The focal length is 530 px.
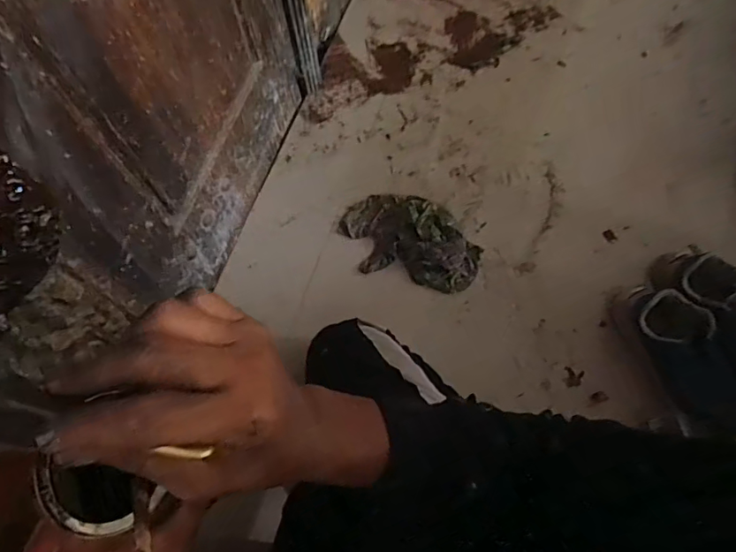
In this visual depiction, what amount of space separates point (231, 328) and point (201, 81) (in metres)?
0.57

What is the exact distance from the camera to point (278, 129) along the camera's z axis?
3.396 feet

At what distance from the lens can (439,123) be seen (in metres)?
1.05

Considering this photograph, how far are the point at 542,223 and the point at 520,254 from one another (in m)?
0.08

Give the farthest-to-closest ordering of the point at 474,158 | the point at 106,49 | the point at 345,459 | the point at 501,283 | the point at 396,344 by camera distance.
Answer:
the point at 474,158, the point at 501,283, the point at 396,344, the point at 106,49, the point at 345,459

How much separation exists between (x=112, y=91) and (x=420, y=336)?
60.4cm

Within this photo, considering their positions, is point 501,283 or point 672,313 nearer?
point 672,313

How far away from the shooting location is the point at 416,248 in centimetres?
95.0

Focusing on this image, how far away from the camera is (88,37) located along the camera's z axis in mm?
523

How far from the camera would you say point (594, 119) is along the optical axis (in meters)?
1.13

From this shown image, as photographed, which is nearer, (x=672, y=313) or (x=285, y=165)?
(x=672, y=313)

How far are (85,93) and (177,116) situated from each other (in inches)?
6.47

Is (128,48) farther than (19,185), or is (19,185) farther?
(128,48)

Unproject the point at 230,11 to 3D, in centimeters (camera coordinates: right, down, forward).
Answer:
(-19.7, -37.9, 75.4)

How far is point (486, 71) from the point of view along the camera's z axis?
3.626 feet

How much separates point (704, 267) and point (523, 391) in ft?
1.09

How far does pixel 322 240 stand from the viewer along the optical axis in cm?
98.9

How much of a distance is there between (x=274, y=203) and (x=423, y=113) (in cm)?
34.8

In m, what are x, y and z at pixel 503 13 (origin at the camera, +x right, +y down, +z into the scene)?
(0.293, -0.569, 1.157)

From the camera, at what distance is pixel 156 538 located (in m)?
0.36

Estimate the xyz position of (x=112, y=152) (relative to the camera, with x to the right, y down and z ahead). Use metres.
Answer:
(-0.296, -0.143, 0.610)

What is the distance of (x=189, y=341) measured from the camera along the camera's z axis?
0.25 metres

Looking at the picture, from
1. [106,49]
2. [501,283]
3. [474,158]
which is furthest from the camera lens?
[474,158]
